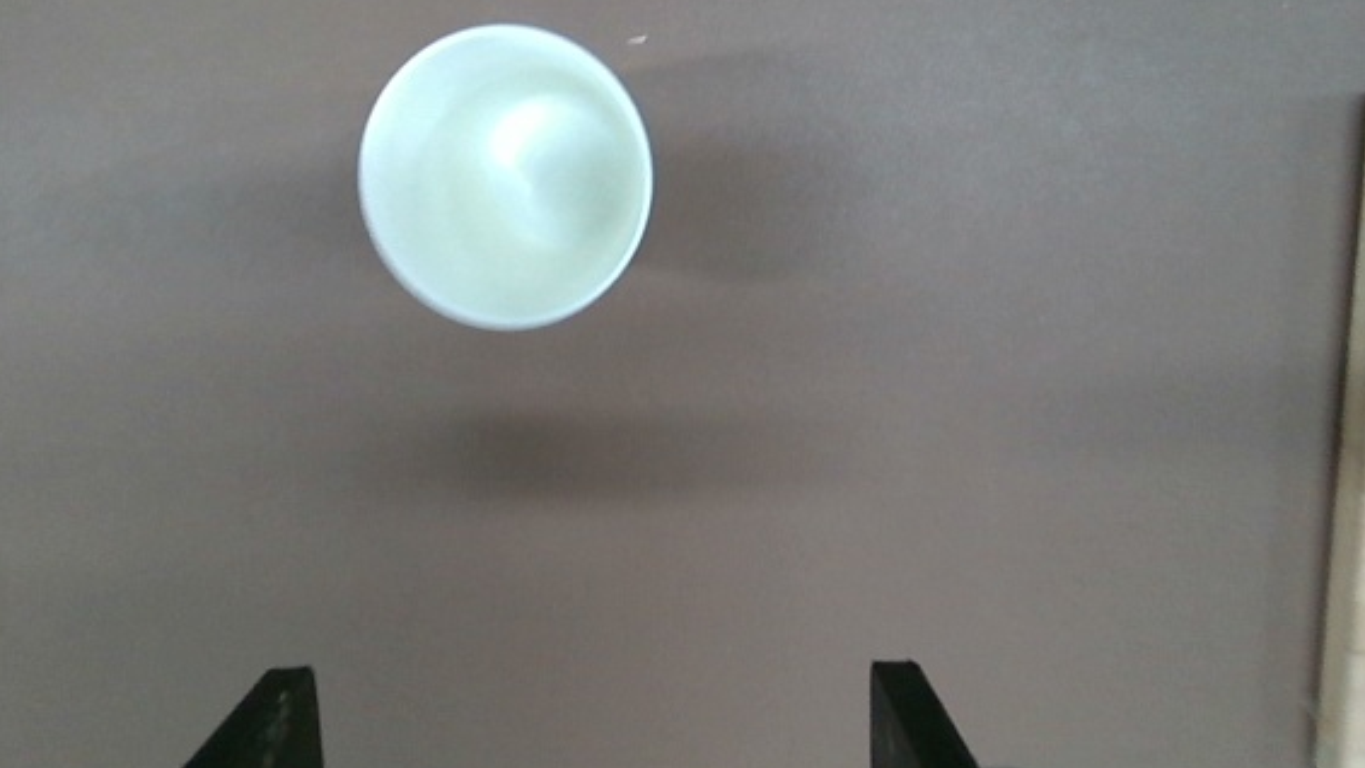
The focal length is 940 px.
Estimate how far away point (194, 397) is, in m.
0.35
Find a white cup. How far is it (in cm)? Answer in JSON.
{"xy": [508, 177], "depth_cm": 32.0}
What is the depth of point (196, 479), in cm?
35.7
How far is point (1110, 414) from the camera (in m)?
0.32
